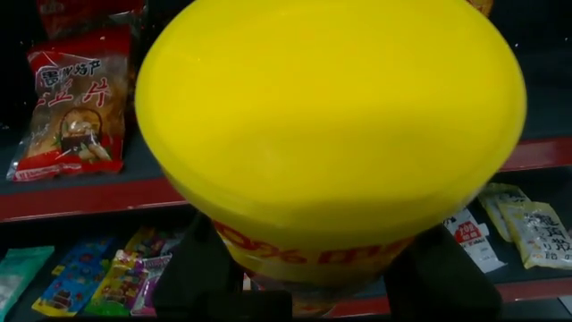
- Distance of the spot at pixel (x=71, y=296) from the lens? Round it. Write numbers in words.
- Thirty inches
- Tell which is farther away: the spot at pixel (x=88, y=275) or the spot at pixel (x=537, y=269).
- The spot at pixel (x=88, y=275)
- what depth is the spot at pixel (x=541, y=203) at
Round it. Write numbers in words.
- Thirty-one inches
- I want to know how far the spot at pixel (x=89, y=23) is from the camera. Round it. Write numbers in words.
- Twenty-one inches
